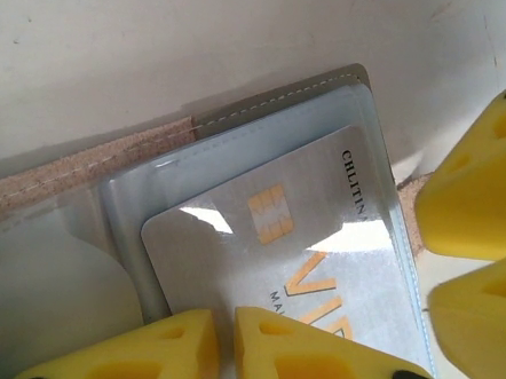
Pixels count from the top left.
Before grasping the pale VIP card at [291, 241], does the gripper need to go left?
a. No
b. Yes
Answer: a
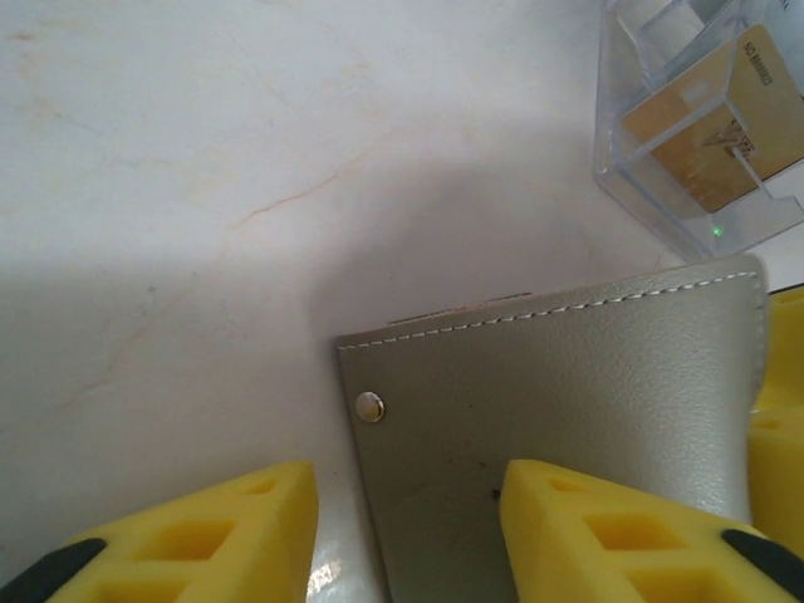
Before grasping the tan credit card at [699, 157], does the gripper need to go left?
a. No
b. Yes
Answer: a
